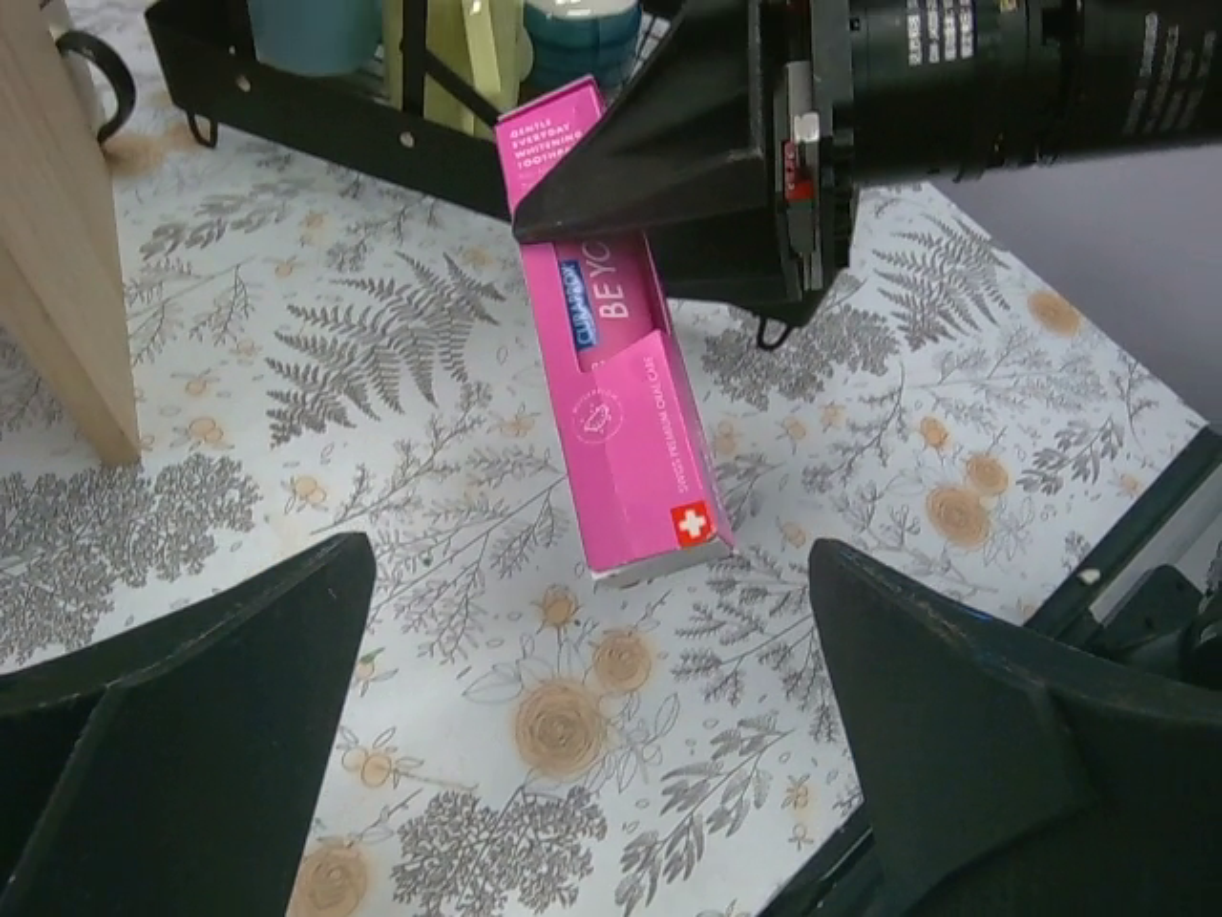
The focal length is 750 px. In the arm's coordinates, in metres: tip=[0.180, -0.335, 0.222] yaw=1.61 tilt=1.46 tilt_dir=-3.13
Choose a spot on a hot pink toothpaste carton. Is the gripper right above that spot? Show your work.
Hot pink toothpaste carton: at (652, 514)
Spot straight below the gripper: (480, 761)
Gap right in the picture ≈ 0.025 m
Gap up in the picture ≈ 0.031 m
Picture right, in the arm's axes = (cos(yaw), sin(yaw)) = (cos(1.61), sin(1.61)) = (-0.039, 0.999)
Picture up, in the arm's axes = (-sin(yaw), cos(yaw)) = (-0.999, -0.039)
Move = gap right * picture right + gap up * picture up = 0.025 * (-0.039, 0.999) + 0.031 * (-0.999, -0.039) = (-0.032, 0.024) m
New position = tip + move = (0.180, -0.335) + (-0.032, 0.024) = (0.148, -0.311) m
Length of the move = sqrt((-0.032)^2 + 0.024^2) = 0.040 m
Lined up (within 0.02 m)? 0.040 >= 0.02, so no
